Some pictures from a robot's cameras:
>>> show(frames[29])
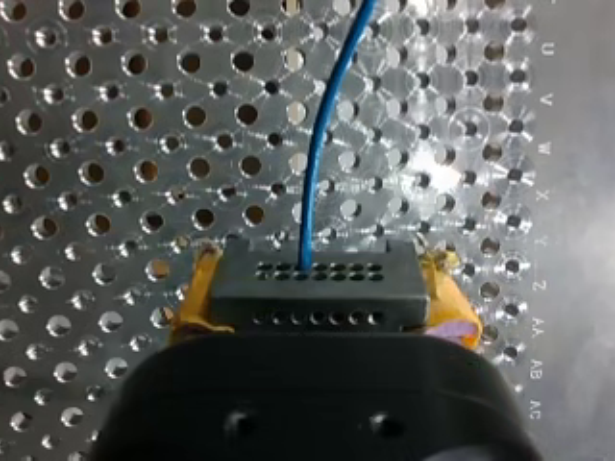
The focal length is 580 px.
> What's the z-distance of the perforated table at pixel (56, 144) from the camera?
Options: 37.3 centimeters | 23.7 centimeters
23.7 centimeters
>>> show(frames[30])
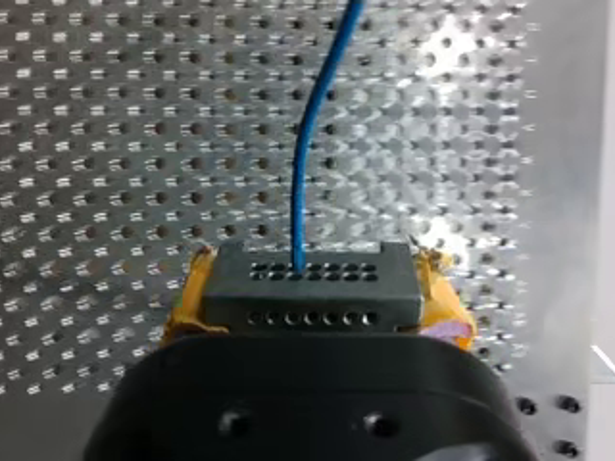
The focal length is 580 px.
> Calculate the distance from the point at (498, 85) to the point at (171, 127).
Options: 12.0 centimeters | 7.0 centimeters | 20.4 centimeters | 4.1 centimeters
20.4 centimeters
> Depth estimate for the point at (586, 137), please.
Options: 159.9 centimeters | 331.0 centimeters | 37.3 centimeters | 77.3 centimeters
37.3 centimeters
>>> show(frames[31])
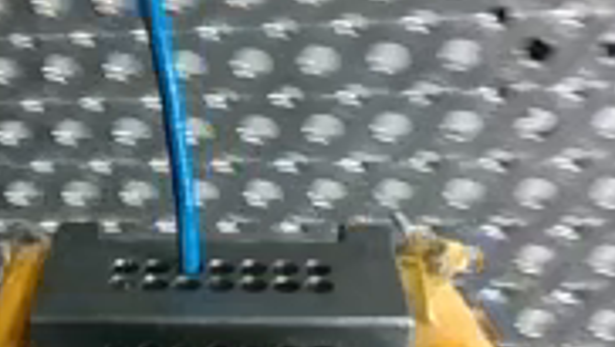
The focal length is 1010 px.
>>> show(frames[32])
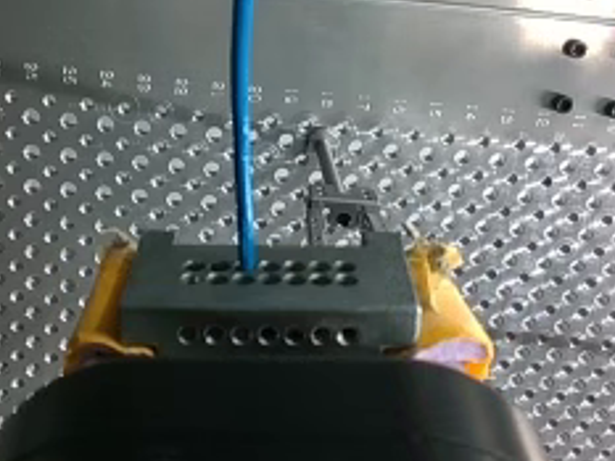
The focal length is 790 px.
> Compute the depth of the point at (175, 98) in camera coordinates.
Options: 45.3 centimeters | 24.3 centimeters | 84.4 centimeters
45.3 centimeters
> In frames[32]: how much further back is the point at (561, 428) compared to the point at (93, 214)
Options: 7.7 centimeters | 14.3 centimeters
7.7 centimeters
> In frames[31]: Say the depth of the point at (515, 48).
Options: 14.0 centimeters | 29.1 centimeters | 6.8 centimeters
29.1 centimeters
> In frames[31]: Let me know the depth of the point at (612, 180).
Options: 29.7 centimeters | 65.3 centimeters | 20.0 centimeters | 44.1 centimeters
29.7 centimeters
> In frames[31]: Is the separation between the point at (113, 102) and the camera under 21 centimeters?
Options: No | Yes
No
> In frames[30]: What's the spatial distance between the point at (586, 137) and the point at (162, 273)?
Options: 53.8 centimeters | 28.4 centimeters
28.4 centimeters
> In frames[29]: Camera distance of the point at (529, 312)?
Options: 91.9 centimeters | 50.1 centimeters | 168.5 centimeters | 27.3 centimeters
27.3 centimeters
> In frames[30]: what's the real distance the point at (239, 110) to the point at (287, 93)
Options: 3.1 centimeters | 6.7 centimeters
3.1 centimeters
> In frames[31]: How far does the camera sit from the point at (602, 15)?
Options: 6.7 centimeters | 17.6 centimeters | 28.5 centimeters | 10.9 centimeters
28.5 centimeters
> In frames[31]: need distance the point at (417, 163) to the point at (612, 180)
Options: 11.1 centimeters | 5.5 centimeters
5.5 centimeters
